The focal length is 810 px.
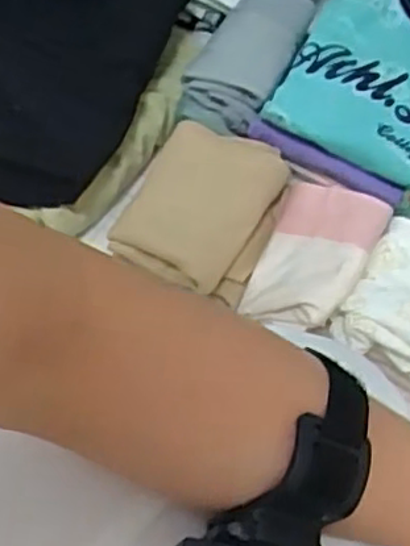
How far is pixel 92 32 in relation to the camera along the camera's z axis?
1.925 ft

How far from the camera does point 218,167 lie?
516 mm

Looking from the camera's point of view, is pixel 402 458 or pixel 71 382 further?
pixel 402 458

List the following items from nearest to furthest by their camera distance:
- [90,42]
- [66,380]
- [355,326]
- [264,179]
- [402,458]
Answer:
[66,380] < [402,458] < [355,326] < [264,179] < [90,42]

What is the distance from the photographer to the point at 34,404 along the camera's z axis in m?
0.290

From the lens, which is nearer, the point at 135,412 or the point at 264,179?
the point at 135,412

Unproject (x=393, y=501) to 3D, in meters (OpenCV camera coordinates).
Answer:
(0.076, 0.093, 0.321)

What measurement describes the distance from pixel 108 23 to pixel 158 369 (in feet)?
1.216

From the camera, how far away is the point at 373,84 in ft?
1.808

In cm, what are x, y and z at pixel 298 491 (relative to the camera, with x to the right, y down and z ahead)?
(3.5, 8.3, 30.4)

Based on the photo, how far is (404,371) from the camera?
476mm

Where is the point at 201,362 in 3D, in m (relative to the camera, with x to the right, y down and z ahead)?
(-0.001, 0.032, 0.289)

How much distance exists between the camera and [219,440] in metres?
0.304

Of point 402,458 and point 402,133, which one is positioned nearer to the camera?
point 402,458

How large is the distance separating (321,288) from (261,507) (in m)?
0.194

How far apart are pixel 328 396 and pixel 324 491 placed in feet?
0.128

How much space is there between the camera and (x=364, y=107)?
54.3cm

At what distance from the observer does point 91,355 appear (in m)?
0.284

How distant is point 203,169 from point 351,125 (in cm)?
10.4

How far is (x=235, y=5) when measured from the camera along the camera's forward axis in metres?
0.634

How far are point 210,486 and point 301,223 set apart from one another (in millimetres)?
236

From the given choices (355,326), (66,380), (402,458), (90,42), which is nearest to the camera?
(66,380)

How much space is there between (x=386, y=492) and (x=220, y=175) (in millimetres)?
252
